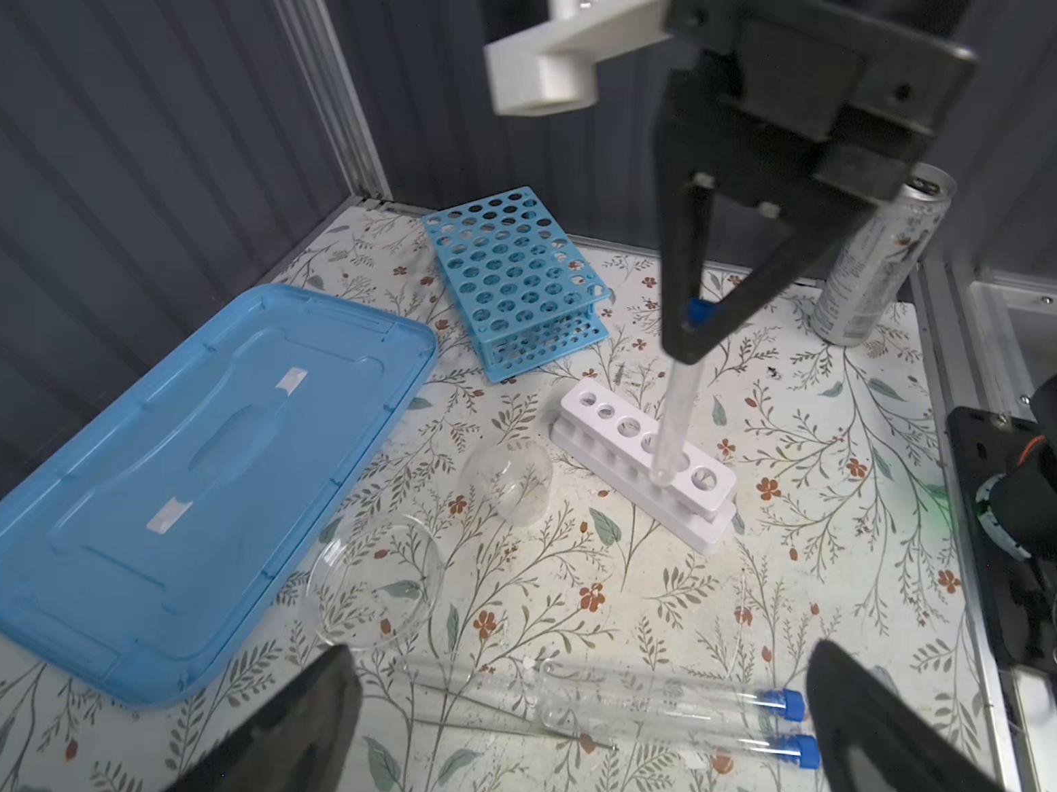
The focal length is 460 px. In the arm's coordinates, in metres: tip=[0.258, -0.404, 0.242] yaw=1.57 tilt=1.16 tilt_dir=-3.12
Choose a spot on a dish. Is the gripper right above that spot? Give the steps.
Dish: pixel (376, 578)
Where the gripper would land: (596, 763)
Offset right in the image ~ -0.158 m
Offset up in the image ~ 0.105 m
Image right, in the arm's axes = (cos(yaw), sin(yaw)) = (cos(1.57), sin(1.57)) = (0.001, 1.000)
Image up, in the arm's axes = (-sin(yaw), cos(yaw)) = (-1.000, 0.001)
Move = offset right * image right + offset up * image up = -0.158 * (0.001, 1.000) + 0.105 * (-1.000, 0.001) = (-0.105, -0.158) m
Target = tip + move = (0.258, -0.404) + (-0.105, -0.158) = (0.153, -0.562) m
Length of the move = sqrt((-0.105)**2 + (-0.158)**2) = 0.190 m
Lined up (within 0.02 m)? 0.190 >= 0.02, so no
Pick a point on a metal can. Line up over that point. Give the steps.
Metal can: pixel (880, 260)
Where the gripper would land: (596, 763)
Offset right in the image ~ 0.250 m
Offset up in the image ~ 0.305 m
Image right, in the arm's axes = (cos(yaw), sin(yaw)) = (cos(1.57), sin(1.57)) = (0.001, 1.000)
Image up, in the arm's axes = (-sin(yaw), cos(yaw)) = (-1.000, 0.001)
Move = offset right * image right + offset up * image up = 0.250 * (0.001, 1.000) + 0.305 * (-1.000, 0.001) = (-0.305, 0.250) m
Target = tip + move = (0.258, -0.404) + (-0.305, 0.250) = (-0.047, -0.154) m
Length of the move = sqrt((-0.305)**2 + 0.250**2) = 0.394 m
Lined up before the move (within 0.02 m)? 0.394 >= 0.02, so no
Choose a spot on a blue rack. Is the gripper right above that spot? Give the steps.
Blue rack: pixel (516, 276)
Where the gripper would land: (596, 763)
Offset right in the image ~ -0.063 m
Offset up in the image ~ 0.361 m
Image right, in the arm's axes = (cos(yaw), sin(yaw)) = (cos(1.57), sin(1.57)) = (0.001, 1.000)
Image up, in the arm's axes = (-sin(yaw), cos(yaw)) = (-1.000, 0.001)
Move = offset right * image right + offset up * image up = -0.063 * (0.001, 1.000) + 0.361 * (-1.000, 0.001) = (-0.361, -0.063) m
Target = tip + move = (0.258, -0.404) + (-0.361, -0.063) = (-0.103, -0.467) m
Length of the move = sqrt((-0.361)**2 + (-0.063)**2) = 0.366 m
Lined up (within 0.02 m)? 0.366 >= 0.02, so no
